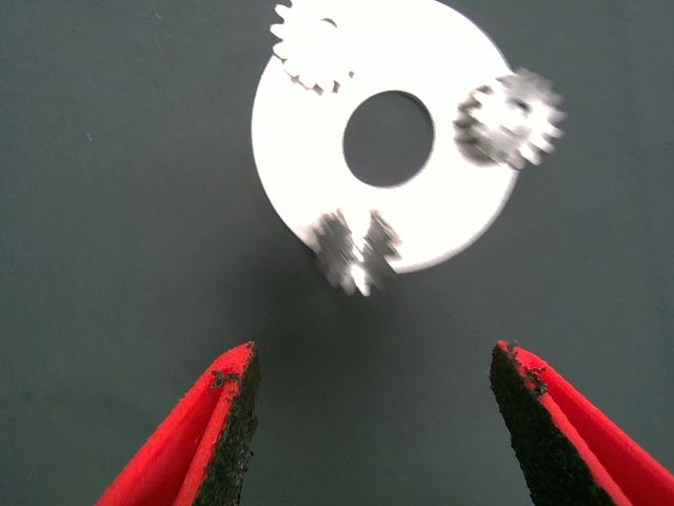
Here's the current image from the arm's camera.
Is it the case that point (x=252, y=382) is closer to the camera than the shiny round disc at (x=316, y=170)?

Yes

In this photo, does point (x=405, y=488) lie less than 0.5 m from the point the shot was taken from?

Yes

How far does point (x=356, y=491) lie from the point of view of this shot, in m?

Looks like 0.257 m.

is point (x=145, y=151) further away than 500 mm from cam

No

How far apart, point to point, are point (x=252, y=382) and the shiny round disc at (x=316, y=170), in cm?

Straight line: 13.6 cm.

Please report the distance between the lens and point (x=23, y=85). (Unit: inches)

Roughly 7.6 in.

